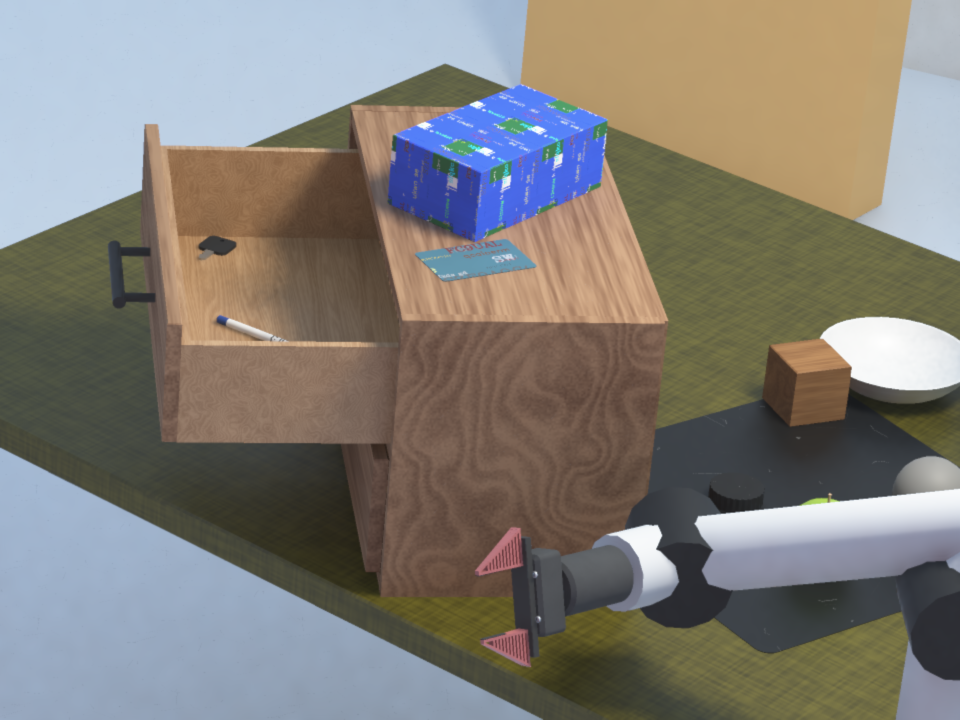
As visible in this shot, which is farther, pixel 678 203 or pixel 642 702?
pixel 678 203

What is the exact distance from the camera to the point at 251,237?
3.097 metres

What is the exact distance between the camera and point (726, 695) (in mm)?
2746

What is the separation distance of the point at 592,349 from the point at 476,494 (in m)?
0.157

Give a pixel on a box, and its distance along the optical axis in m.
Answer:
(496,162), 2.842 m

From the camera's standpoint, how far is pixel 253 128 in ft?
17.074

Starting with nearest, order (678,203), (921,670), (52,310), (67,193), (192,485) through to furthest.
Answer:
(921,670) → (192,485) → (52,310) → (678,203) → (67,193)

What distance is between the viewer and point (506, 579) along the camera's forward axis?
9.326 ft

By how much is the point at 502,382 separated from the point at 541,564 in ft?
0.735

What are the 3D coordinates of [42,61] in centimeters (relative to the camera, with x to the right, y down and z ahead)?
(-67.6, -46.1, 536.2)

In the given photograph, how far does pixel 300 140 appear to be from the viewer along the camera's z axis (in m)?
3.620

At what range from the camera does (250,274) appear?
3031 mm

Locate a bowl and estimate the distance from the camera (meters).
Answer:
(897, 358), 3.272 meters

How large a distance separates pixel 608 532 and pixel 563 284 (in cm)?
20.8

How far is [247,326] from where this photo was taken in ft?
9.608

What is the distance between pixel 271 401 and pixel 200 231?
0.371 meters

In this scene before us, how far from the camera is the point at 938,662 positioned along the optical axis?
2.539m

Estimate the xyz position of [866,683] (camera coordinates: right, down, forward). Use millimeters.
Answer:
(309, 259, 2778)

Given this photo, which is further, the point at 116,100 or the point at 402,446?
the point at 116,100
